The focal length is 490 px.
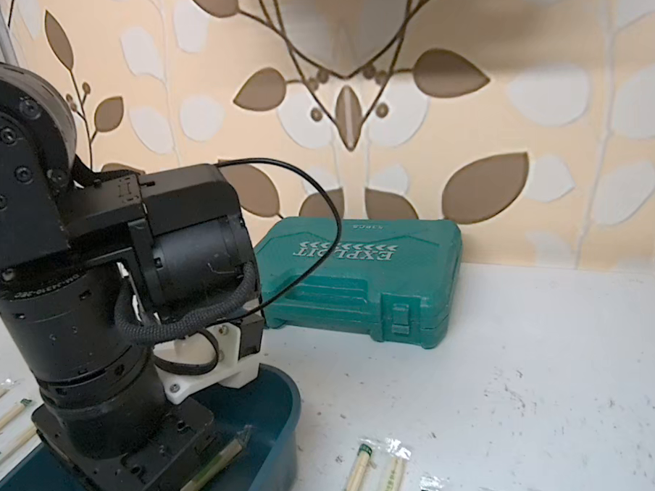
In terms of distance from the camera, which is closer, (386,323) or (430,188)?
(386,323)

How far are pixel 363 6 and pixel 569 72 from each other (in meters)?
0.237

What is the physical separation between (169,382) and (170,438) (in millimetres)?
35

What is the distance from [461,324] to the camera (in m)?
0.514

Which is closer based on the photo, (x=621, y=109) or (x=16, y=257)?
(x=16, y=257)

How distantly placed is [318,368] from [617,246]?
376mm

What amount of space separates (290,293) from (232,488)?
0.739 feet

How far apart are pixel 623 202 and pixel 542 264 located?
0.106 m

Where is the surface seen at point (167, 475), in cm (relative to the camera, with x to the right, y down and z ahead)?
(-9.0, 12.1, 25.8)

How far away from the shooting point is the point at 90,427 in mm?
240

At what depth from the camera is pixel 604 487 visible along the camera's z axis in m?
0.335

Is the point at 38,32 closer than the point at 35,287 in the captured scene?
No

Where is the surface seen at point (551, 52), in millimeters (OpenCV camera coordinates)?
(232, -187, 552)

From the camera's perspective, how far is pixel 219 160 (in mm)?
750

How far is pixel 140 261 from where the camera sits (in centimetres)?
22.0

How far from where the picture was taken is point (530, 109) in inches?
22.76

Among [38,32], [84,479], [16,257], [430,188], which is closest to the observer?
[16,257]

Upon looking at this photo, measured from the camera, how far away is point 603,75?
543 millimetres

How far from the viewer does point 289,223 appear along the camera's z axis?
0.663 metres

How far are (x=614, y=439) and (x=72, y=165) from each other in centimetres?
39.5

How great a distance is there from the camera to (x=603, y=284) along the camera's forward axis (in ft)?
1.818

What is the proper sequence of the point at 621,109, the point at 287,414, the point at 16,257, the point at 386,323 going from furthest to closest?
the point at 621,109
the point at 386,323
the point at 287,414
the point at 16,257

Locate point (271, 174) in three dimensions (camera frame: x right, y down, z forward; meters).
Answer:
(-0.086, -0.098, 0.727)
